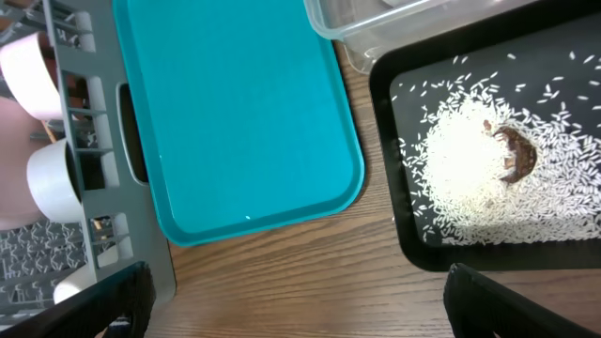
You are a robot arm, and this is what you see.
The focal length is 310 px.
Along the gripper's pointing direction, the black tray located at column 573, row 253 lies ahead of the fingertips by 11.0 cm.
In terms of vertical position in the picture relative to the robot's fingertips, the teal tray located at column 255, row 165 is further up.
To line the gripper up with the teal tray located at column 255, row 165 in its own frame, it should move 5.2 cm left and 7.9 cm down.
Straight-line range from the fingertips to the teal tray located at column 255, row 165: 28.0 cm.
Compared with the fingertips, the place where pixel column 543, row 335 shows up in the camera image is lower.
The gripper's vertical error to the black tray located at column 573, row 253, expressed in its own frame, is 8.2 cm down.
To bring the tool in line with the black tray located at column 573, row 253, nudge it right.
